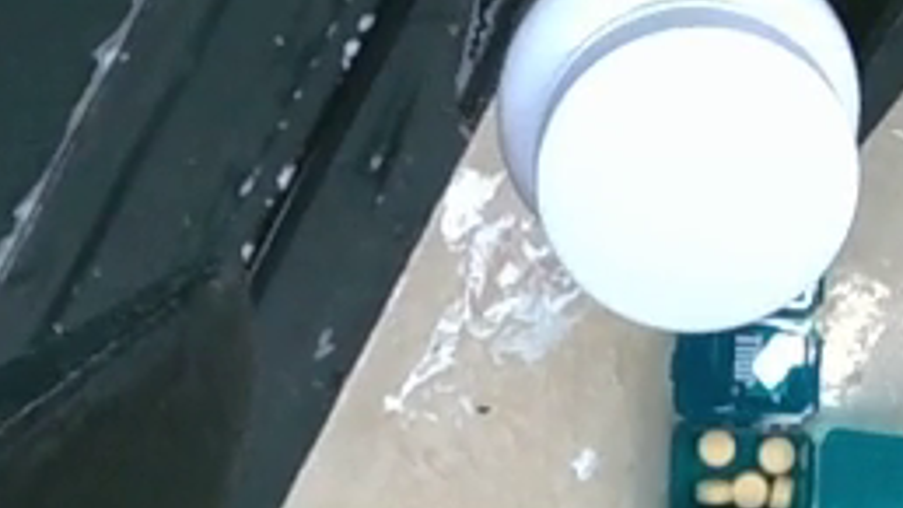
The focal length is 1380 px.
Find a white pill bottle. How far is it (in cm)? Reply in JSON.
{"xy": [680, 99], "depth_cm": 16.1}
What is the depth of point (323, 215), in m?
0.396
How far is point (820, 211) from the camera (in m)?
0.166
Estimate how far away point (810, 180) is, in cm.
16.5
